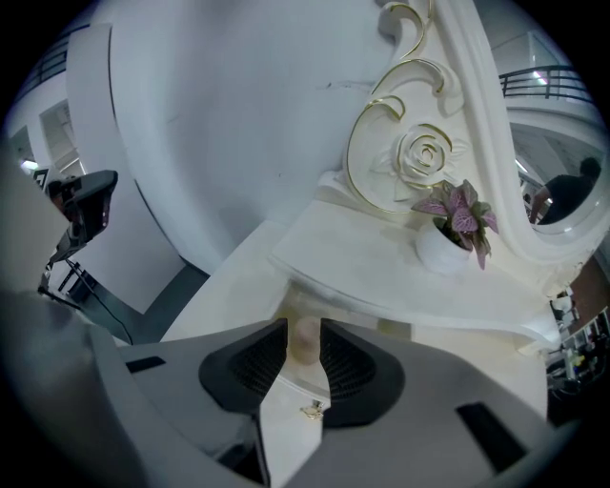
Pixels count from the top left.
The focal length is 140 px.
Question: Between the point at (421, 257) and the point at (251, 245), how much farther out is the latter in meters? Reply in plain English.
Answer: Roughly 0.147 m farther from the camera.

Question: Which is the far one, the point at (243, 221) or the point at (259, 261)? Reply in plain English.
Answer: My answer is the point at (243, 221).

Question: What's the depth of the point at (278, 160) in this frame in meters? Reply in plain English.
Answer: Roughly 0.222 m.

Question: Quick one: depth of the point at (252, 220) in meters? Reply in plain English.
Answer: 0.349 m or so.

Question: Q: distance between the point at (251, 245) and the point at (259, 261) in meters? Reply in plain English.
Answer: Roughly 0.048 m.

Question: Quick one: depth of the point at (273, 243) in meters? Reply in plain English.
Answer: Maybe 0.281 m.

Question: Based on this photo, what's the distance between the point at (278, 160) and the point at (273, 243) in meters? Reply in plain English.
Answer: Estimated: 0.154 m.

